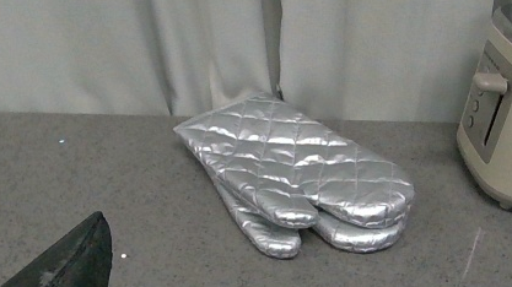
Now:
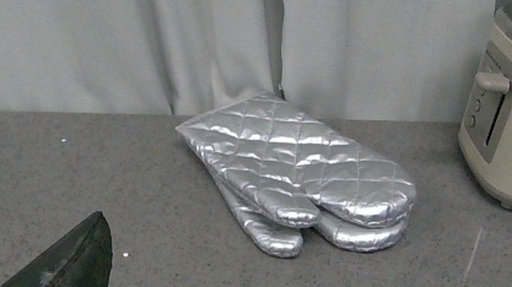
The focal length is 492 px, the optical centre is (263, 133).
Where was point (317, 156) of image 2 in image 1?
[315, 156]
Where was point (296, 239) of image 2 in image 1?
[294, 240]
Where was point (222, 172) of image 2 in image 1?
[220, 173]
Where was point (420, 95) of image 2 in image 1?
[418, 95]
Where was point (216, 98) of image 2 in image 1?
[214, 99]
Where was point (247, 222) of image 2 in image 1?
[245, 223]
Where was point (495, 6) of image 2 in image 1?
[493, 6]
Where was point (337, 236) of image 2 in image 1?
[335, 236]
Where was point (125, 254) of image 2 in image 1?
[124, 255]
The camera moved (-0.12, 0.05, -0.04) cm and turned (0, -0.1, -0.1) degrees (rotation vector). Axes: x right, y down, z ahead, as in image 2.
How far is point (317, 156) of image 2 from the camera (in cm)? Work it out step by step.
Same point in image 1: (315, 156)
Lens distortion: small
Corrected for the turn = (315, 156) rotated by (0, 0.1, 0.1) degrees = (316, 156)
Parallax in x = 316 − 317 = -1 px, too small to triangulate
Depth ≈ 55.8 cm
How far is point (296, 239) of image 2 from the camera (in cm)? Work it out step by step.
Same point in image 1: (294, 240)
Lens distortion: small
Corrected for the turn = (294, 240) rotated by (0, 0.1, 0.1) degrees = (295, 240)
Parallax in x = 295 − 296 = -1 px, too small to triangulate
Depth ≈ 46.7 cm
